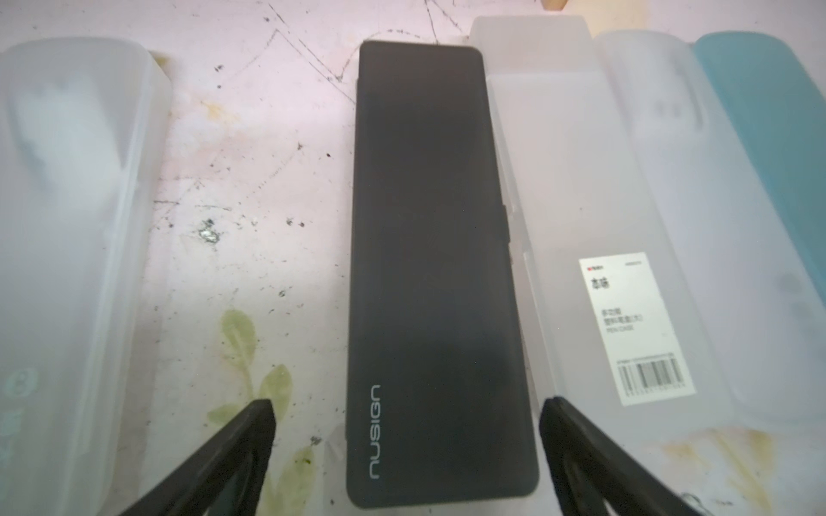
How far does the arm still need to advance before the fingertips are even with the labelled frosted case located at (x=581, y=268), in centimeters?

5.0

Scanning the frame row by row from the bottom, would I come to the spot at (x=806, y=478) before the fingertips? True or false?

true

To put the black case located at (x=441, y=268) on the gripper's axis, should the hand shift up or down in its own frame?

up

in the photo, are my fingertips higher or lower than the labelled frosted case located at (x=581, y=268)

lower

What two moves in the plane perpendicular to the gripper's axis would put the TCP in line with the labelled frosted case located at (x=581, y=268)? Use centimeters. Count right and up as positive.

7.7, 2.3

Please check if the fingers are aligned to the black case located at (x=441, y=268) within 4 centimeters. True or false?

true

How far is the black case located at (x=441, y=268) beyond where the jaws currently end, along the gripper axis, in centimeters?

4.4

